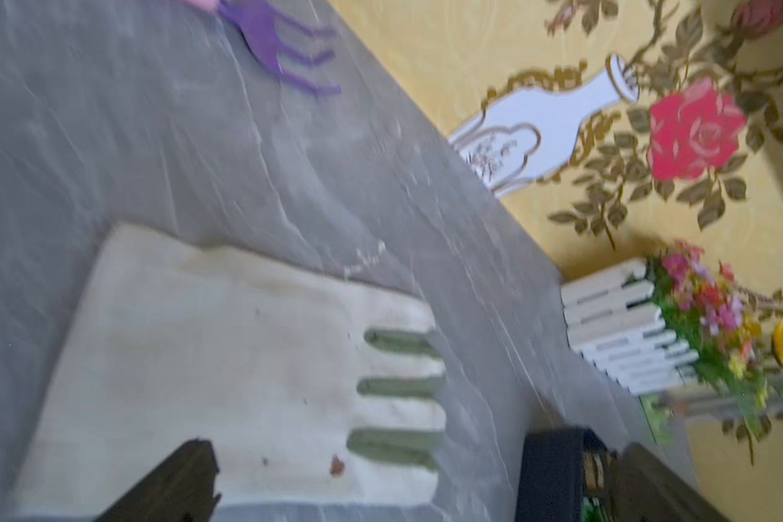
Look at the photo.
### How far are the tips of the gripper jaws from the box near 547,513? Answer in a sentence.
It measures 33.3 cm.

